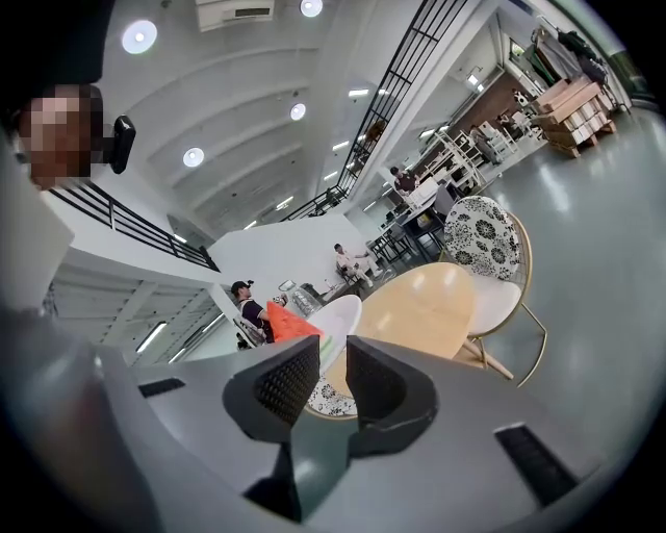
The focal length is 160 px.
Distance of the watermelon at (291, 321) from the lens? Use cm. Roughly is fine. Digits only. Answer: 15
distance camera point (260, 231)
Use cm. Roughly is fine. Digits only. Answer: 413
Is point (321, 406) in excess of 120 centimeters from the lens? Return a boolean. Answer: False
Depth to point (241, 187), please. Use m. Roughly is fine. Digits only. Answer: 4.78
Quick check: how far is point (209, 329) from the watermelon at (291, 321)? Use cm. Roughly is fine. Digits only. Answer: 579
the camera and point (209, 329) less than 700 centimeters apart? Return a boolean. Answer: True
